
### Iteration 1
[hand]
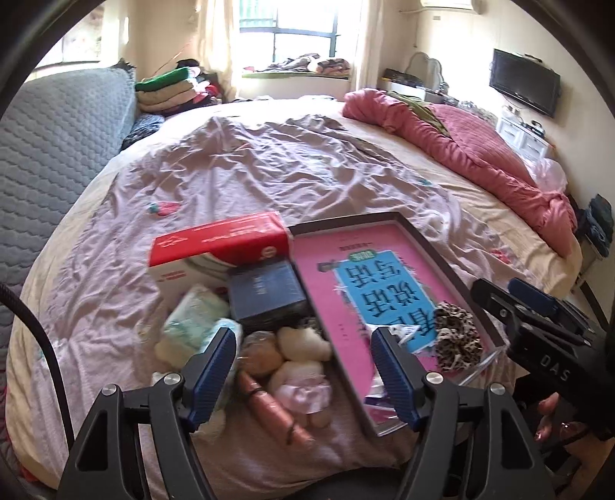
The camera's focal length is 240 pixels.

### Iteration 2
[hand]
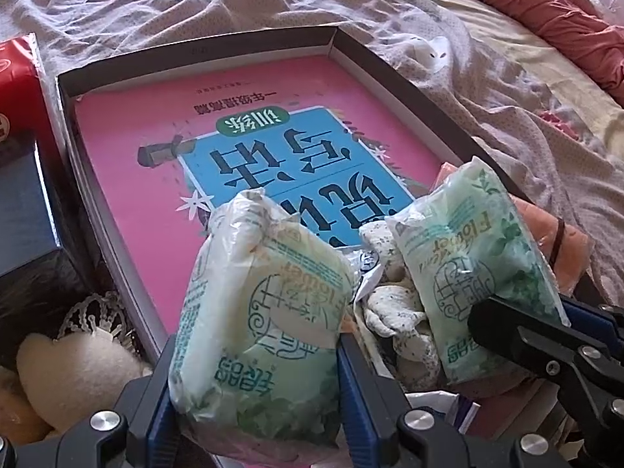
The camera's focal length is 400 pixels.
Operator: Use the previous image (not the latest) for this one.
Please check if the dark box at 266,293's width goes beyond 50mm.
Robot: yes
